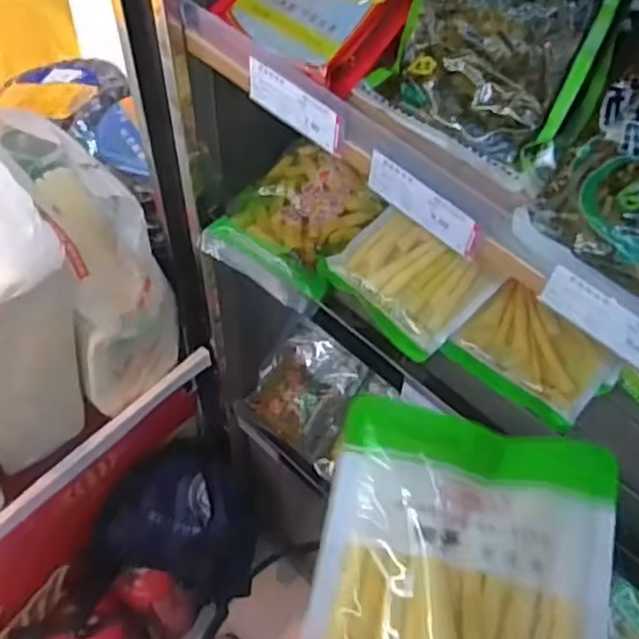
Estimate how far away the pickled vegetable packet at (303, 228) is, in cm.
73.5
